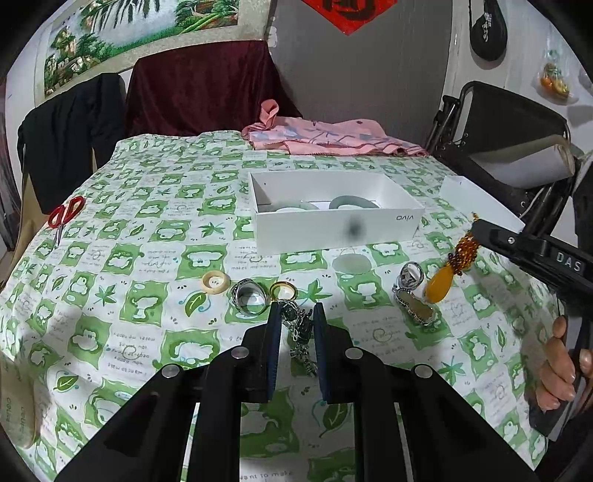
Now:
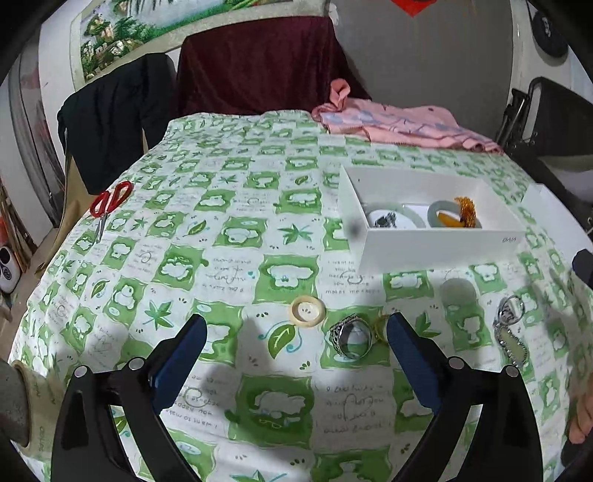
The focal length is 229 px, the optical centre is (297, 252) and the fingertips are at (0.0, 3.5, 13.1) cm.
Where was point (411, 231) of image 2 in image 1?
[294, 213]
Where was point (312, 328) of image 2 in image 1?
[219, 294]
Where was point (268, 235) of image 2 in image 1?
[191, 231]
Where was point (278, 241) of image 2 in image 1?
[198, 235]
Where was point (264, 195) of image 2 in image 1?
[190, 202]
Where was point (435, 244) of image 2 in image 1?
[322, 225]
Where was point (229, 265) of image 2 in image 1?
[160, 254]
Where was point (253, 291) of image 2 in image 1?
[176, 271]
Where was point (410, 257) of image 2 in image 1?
[302, 237]
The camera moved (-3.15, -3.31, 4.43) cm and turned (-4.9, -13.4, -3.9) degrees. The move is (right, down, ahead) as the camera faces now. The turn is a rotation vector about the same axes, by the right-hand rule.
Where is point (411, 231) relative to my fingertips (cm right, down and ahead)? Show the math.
Same point in image 1: (294, 213)
Lens distortion: too large to triangulate
Depth ≈ 13.7 cm
Right of the camera ≈ 7.5 cm
Down from the camera ≈ -1.4 cm
From the fingertips = (right, down, depth) - fingertips = (7.5, -1.4, 13.7) - (0.0, 3.5, 13.1) = (7.5, -4.9, 0.6) cm
Between the fingers? no
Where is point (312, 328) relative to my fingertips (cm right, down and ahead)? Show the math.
Same point in image 1: (219, 294)
Lens distortion: small
Corrected for the turn = (219, 294) rotated by (4.9, 13.4, 3.9) degrees = (274, 269)
Parallax in y = 269 - 328 = -59 px
Pixels from centre = 269 - 252 = 17 px
Depth = (focal length * move down - pixels from centre * move ahead) / parallax = (229 * (-3.31) - 17 * 4.43) / (-59) = (-757.99 - 75.31) / (-59) = -833.3 / (-59) = 14.1 cm
Right of the camera ≈ 1.0 cm
Down from the camera ≈ 4.9 cm
From the fingertips = (right, down, depth) - fingertips = (1.0, 4.9, 14.1) - (0.0, 3.5, 13.1) = (1.0, 1.4, 1.0) cm
Between the fingers? maybe
